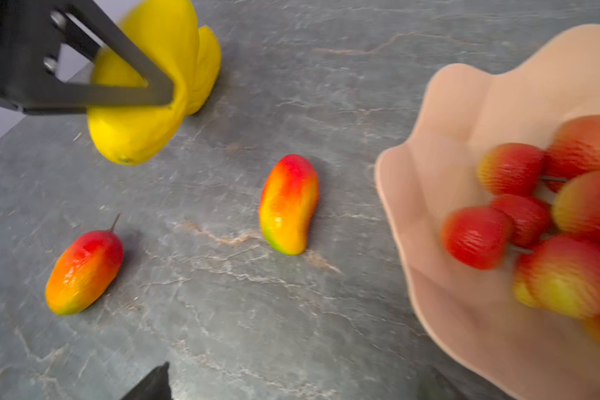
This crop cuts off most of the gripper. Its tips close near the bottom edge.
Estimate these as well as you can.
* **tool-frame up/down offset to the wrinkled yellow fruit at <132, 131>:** up: 0.052 m
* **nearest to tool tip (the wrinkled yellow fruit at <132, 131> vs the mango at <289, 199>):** the mango
